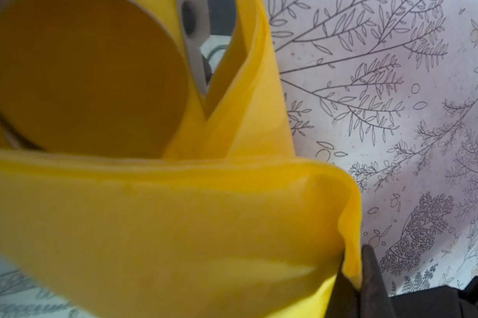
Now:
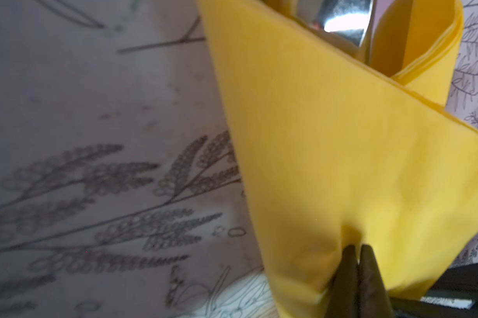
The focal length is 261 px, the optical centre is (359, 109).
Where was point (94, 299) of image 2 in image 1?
out of view
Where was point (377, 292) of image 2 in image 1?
on the gripper
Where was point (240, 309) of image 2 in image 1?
out of view
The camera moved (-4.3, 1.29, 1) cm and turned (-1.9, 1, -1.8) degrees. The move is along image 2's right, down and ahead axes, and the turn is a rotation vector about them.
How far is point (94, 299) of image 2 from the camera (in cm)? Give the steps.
In image 1: out of view, so can't triangulate
Depth by eye ~ 6.3 cm
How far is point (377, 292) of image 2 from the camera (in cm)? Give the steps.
In image 1: it moves with the camera, so can't triangulate
Depth by eye ~ 7.0 cm
